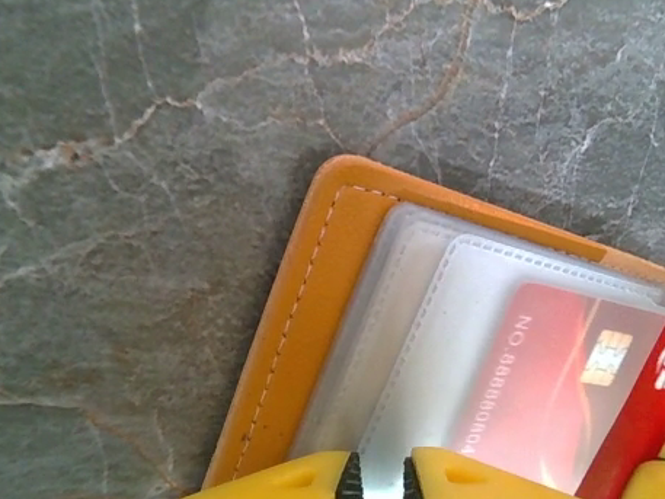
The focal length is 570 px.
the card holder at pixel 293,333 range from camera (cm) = 8
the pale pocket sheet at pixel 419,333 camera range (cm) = 9
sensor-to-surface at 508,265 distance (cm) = 9
